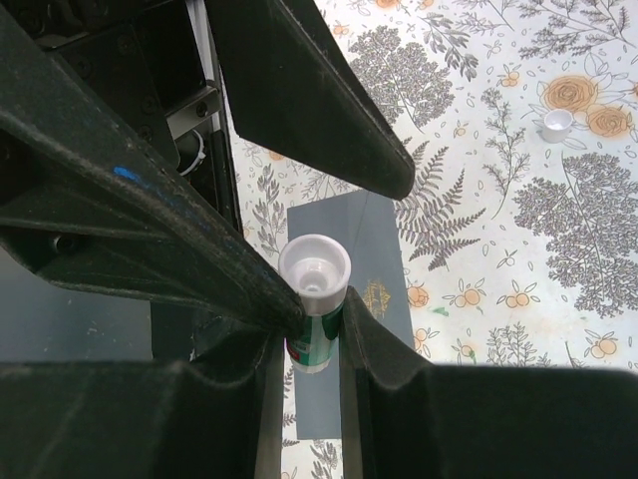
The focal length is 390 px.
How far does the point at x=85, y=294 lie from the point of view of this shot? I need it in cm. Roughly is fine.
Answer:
About 49 cm.
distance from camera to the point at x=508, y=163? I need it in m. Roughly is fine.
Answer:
0.34 m.
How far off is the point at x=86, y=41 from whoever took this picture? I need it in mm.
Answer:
It's roughly 105 mm from the lens.
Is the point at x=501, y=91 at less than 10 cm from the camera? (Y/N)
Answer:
N
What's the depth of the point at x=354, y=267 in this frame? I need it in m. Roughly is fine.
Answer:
It's 0.36 m away.
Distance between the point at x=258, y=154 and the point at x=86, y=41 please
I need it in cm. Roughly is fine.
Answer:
Somewhere around 35 cm.
